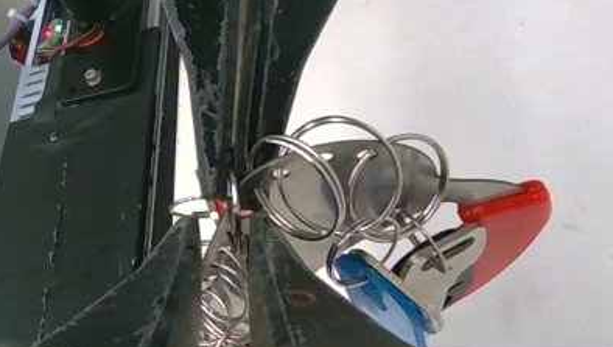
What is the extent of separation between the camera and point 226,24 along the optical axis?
0.114 meters

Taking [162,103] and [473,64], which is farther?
[162,103]

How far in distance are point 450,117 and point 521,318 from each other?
0.419ft

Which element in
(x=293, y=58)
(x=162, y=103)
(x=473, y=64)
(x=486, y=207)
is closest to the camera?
(x=293, y=58)

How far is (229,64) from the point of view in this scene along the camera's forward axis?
0.121 m

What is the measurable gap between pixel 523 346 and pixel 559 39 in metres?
0.192

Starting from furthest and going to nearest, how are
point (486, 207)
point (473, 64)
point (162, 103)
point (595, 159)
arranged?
point (162, 103) > point (473, 64) > point (595, 159) > point (486, 207)

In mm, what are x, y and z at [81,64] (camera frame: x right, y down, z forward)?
(-183, -89, 527)

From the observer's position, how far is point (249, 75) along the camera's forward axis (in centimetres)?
12.4

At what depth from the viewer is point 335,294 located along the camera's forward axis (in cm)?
9.9

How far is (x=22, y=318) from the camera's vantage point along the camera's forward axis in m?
0.423

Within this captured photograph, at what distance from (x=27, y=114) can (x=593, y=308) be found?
1.376 ft

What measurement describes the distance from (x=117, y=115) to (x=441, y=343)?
0.281 m

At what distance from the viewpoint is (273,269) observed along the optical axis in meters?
0.108

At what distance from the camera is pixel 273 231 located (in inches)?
5.21

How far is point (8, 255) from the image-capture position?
45.1cm

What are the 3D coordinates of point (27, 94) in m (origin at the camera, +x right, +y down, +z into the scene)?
(-0.232, -0.066, 0.532)

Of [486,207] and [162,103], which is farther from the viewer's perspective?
[162,103]

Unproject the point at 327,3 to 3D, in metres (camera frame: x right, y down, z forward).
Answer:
(0.003, -0.029, 0.113)

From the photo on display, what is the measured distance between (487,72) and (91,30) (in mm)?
318

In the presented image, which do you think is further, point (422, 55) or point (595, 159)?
point (422, 55)

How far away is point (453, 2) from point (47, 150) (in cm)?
31.3

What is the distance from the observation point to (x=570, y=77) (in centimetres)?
41.2
